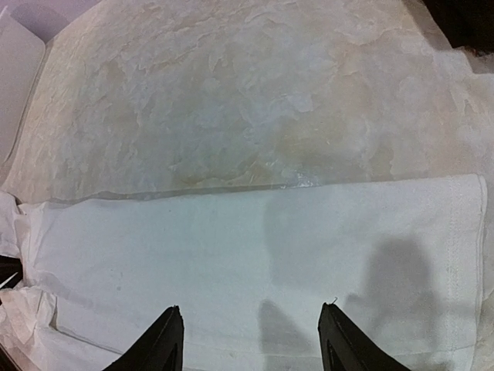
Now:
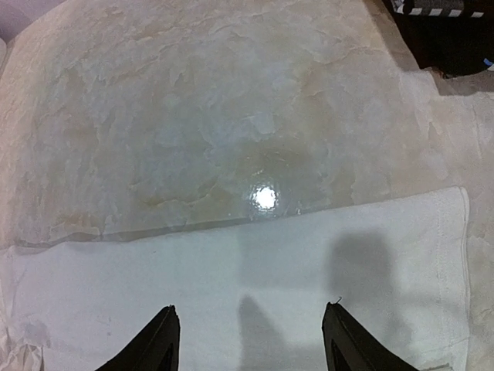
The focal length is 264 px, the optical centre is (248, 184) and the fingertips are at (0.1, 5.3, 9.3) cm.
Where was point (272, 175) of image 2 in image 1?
[311, 151]
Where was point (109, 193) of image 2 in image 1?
[149, 174]
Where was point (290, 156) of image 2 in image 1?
[329, 133]
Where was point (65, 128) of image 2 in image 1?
[105, 116]
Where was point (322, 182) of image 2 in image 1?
[361, 157]
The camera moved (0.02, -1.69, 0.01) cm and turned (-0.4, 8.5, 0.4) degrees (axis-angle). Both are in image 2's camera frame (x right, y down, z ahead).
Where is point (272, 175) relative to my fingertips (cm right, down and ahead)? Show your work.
Match in image 1: (311, 151)
Lens distortion: small
With the camera's turn undone = (311, 151) rotated by (0.4, -8.5, -0.4) degrees = (271, 150)
Shift in y = 150 − 175 = -25 px
Pixels from centre = 150 − 184 = -34 px
Depth = (focal length × move down − pixels from centre × move ahead) ÷ shift = (264 × (-1.69) − (-34) × 0.01) ÷ (-25) = (-446.16 − (-0.34)) ÷ (-25) = -445.82 ÷ (-25) = 17.8 cm
Right of the camera = (x − centre x) × depth ÷ focal length = (272 − 248) × 17.8 ÷ 264 = 1.6 cm
Down from the camera = (y − centre y) × depth ÷ focal length = (175 − 184) × 17.8 ÷ 264 = -0.6 cm
Offset = (right, down, depth) − fingertips = (1.6, -0.6, 17.8) − (0.1, 5.3, 9.3) = (1.5, -5.9, 8.5) cm
Between the fingers? no
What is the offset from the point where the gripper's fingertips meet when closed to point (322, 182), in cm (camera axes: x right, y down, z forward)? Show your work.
Match in image 1: (361, 157)
Lens distortion: small
With the camera's turn undone = (361, 157) rotated by (0.4, -8.5, -0.4) degrees = (317, 156)
Shift in y = 156 − 182 = -26 px
Pixels from centre = 156 − 184 = -28 px
Depth = (focal length × move down − pixels from centre × move ahead) ÷ shift = (264 × (-1.69) − (-28) × 0.01) ÷ (-26) = (-446.16 − (-0.28)) ÷ (-26) = -445.88 ÷ (-26) = 17.1 cm
Right of the camera ≈ 5.0 cm
Down from the camera ≈ -0.2 cm
Offset = (right, down, depth) − fingertips = (5.0, -0.2, 17.1) − (0.1, 5.3, 9.3) = (4.9, -5.5, 7.8) cm
Between the fingers? no
